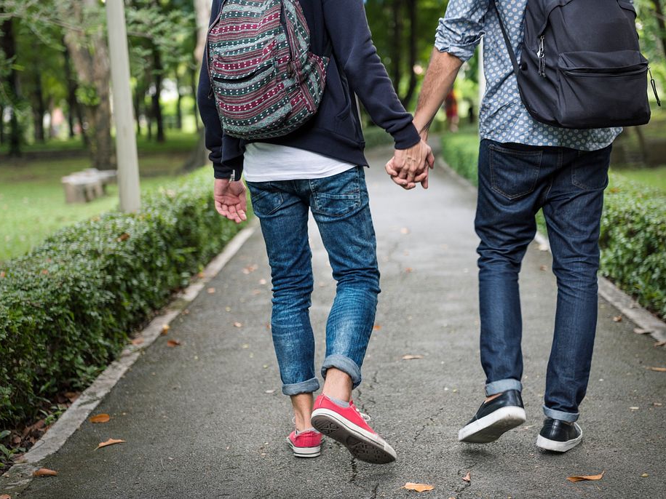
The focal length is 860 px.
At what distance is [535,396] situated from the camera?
4.17 metres

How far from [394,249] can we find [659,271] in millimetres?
3917

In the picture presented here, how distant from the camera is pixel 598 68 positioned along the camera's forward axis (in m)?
2.91

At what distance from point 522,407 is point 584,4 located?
145 centimetres

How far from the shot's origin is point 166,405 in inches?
171

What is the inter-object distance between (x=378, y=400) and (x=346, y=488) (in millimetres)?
1079

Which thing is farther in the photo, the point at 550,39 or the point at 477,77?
the point at 477,77

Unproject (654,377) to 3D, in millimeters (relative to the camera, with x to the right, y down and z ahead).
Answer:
(1669, 663, 4442)

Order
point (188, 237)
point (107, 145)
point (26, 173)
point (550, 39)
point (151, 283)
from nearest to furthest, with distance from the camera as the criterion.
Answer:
point (550, 39), point (151, 283), point (188, 237), point (107, 145), point (26, 173)

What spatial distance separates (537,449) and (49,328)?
2.43 m

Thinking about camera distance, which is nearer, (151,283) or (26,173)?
(151,283)

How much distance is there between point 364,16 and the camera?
2973mm

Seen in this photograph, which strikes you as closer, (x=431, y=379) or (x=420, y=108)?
(x=420, y=108)

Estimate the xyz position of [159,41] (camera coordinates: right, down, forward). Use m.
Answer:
(-2.21, -2.65, 10.95)

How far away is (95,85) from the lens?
18589 millimetres

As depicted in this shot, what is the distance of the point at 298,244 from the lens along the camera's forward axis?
328 cm

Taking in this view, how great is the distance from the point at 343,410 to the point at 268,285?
456cm

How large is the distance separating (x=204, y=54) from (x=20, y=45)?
34630 millimetres

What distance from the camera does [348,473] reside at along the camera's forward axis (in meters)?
3.28

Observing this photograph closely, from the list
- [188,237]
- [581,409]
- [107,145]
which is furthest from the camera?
[107,145]

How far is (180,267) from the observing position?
7.51 m

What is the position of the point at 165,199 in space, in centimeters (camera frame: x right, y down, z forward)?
(-158, -47, 815)

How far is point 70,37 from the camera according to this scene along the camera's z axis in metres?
11.2
